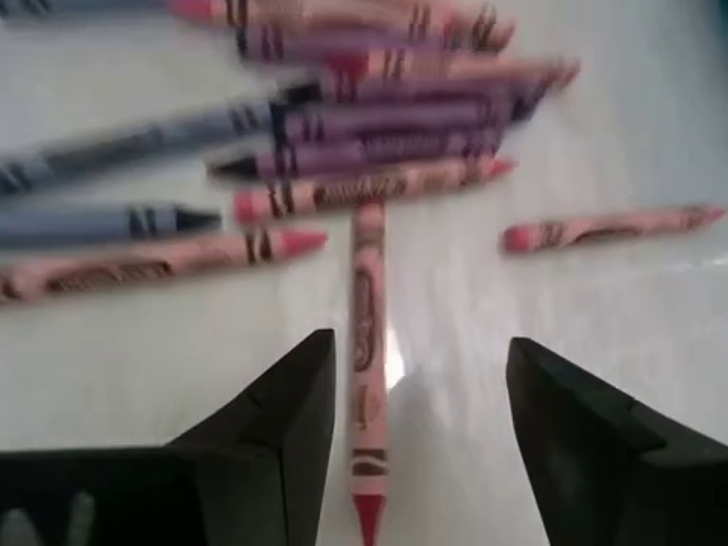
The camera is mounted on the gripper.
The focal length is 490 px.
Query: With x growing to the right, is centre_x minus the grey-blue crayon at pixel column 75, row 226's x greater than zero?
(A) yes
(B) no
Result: (A) yes
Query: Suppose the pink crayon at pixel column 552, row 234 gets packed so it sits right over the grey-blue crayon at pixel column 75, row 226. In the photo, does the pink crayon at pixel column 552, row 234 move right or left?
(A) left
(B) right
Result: (A) left
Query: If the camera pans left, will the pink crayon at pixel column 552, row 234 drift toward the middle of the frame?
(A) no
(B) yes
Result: (A) no
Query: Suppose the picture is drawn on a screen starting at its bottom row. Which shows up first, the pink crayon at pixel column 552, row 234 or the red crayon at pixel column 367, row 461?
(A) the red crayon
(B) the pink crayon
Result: (A) the red crayon
